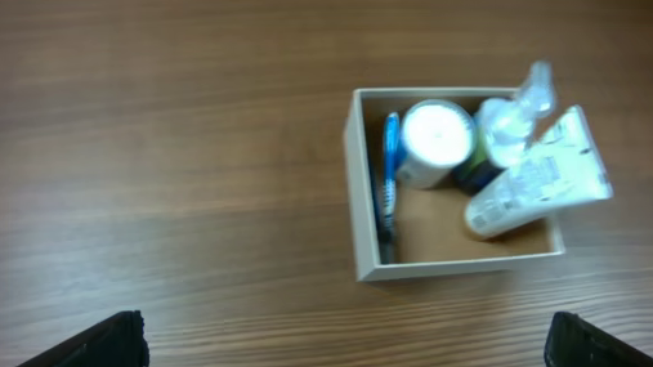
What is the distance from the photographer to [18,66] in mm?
529

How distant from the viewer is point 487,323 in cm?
46.0

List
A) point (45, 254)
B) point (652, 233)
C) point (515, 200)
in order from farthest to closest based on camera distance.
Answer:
point (652, 233) > point (45, 254) > point (515, 200)

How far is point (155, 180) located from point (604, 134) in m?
0.592

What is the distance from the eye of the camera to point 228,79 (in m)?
0.545

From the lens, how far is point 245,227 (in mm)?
479

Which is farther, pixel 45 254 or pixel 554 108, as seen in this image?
pixel 554 108

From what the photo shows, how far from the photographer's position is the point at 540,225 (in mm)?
413

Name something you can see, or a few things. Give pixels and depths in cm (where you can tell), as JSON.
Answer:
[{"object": "small clear bottle", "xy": [515, 112]}, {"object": "white tube", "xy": [535, 184], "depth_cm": 35.5}]

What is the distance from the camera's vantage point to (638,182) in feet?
1.761

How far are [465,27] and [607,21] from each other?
242 millimetres

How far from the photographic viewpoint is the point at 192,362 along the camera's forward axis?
427mm

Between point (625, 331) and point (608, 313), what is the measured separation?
26mm

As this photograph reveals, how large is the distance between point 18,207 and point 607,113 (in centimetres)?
75.2

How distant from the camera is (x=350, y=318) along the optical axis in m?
0.452

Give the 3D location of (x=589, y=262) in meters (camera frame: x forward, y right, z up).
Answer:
(0.493, 0.323, -0.097)

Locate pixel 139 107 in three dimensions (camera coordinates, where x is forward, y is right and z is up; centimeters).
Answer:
(52.2, -22.7, 9.3)

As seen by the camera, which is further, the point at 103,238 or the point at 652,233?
the point at 652,233
